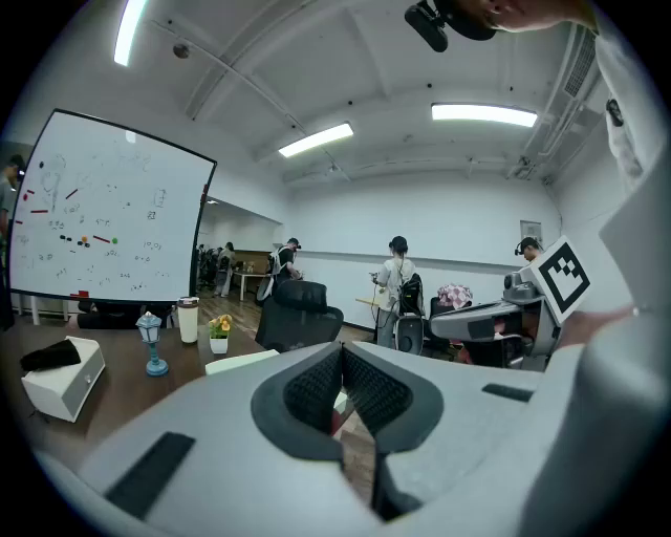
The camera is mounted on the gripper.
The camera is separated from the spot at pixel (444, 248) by 2.21 meters.
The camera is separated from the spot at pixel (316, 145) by 1.91 meters.
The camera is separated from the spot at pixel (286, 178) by 3.54 meters.
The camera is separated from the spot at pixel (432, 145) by 1.91 meters.
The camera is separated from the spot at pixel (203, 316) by 2.30 meters.
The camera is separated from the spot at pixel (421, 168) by 2.31 meters.
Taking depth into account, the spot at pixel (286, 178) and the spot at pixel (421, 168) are 3.04 meters apart.
